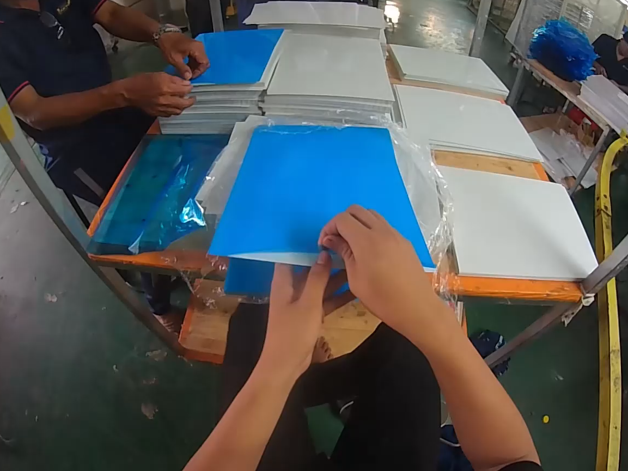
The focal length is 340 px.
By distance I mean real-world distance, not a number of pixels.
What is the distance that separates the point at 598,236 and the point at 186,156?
3.399 feet

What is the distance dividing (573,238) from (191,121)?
0.857m

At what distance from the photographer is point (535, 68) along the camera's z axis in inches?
55.21

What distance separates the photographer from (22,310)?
1103 mm

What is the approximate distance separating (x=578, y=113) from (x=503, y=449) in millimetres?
3210

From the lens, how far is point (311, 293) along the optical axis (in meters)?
0.320

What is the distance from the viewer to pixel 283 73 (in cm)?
128.5

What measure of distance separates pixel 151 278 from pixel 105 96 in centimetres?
59.7

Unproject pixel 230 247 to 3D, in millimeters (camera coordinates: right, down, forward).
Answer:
(-88, 12, 346)

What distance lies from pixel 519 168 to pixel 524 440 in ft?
1.984

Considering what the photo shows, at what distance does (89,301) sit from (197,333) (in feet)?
2.126

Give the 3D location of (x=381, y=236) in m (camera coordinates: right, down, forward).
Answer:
(0.062, 0.000, 0.304)

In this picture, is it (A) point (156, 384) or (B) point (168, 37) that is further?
(A) point (156, 384)

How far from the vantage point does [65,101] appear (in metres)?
0.499

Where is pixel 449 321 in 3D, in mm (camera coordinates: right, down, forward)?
(129, 80, 291)

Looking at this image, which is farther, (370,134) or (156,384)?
(156,384)

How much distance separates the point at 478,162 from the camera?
2.199ft

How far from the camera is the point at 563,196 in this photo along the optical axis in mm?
606

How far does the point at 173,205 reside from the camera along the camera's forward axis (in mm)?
569

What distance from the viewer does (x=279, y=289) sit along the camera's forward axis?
1.123 feet
